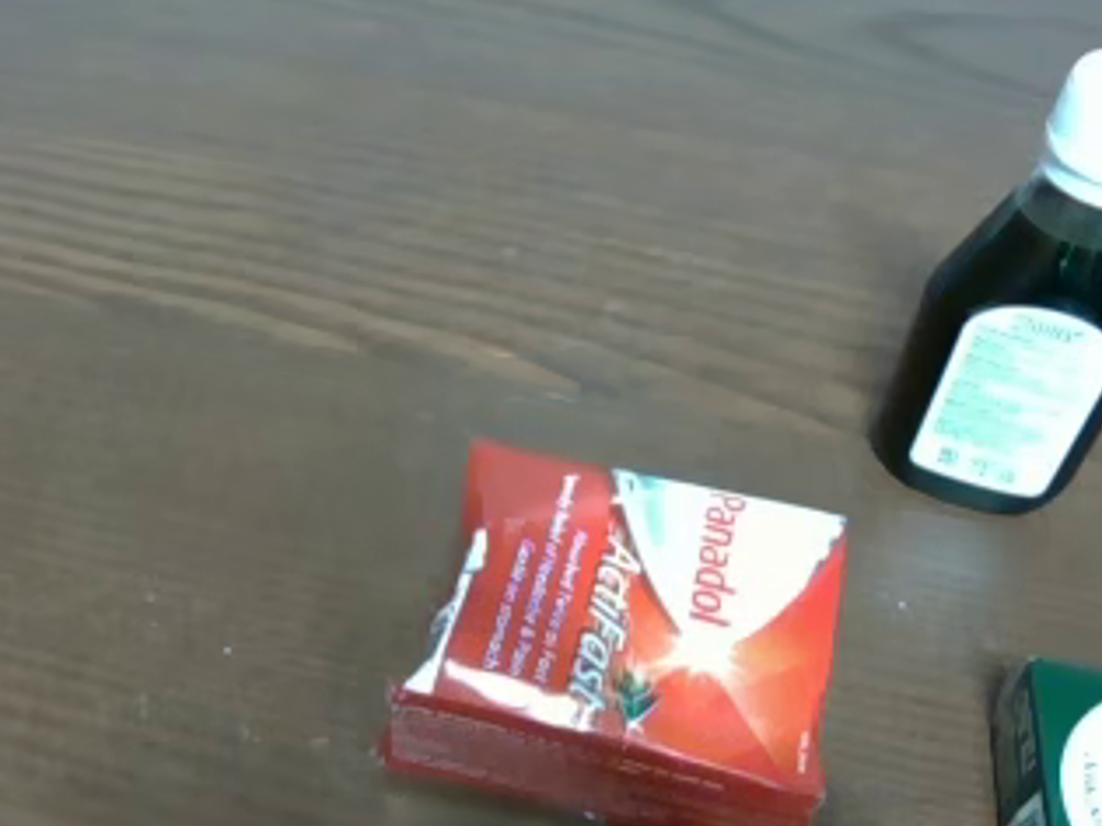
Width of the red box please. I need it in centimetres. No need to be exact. About 8 cm.
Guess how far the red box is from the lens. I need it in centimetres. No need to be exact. About 22 cm.
